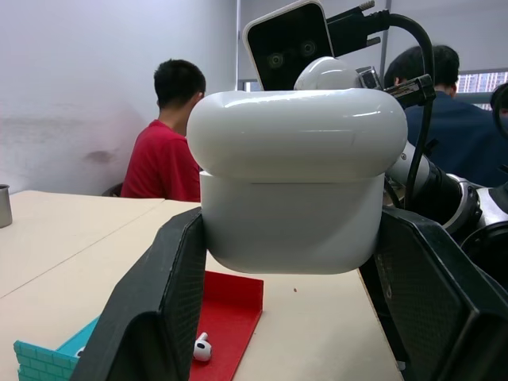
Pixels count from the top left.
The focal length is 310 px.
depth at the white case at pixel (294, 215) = 3.3 in
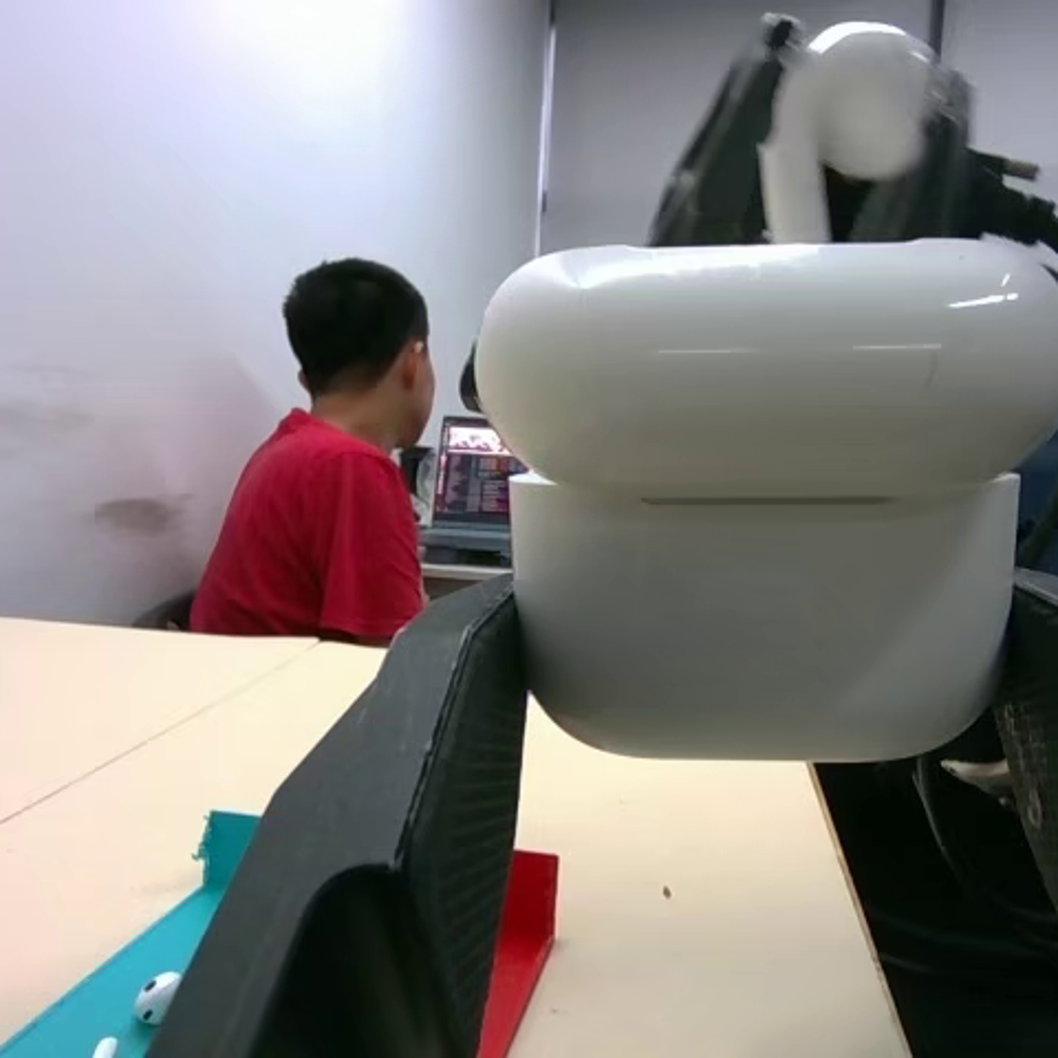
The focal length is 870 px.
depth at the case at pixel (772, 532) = 3.3 in
